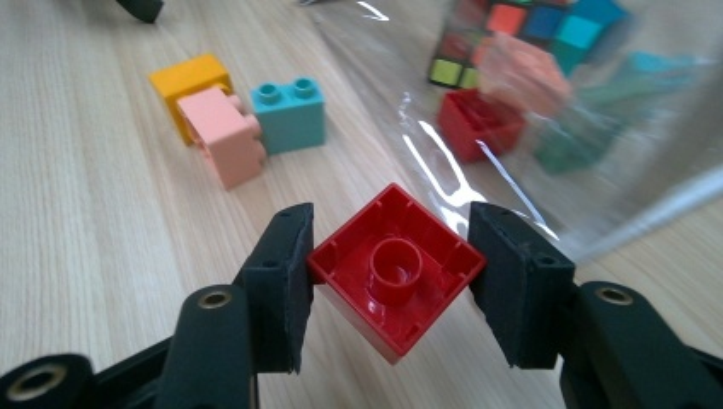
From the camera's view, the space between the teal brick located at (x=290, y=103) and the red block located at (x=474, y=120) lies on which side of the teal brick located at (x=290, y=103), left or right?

right

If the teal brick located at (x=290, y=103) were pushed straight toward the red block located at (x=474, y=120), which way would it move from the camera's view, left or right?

right

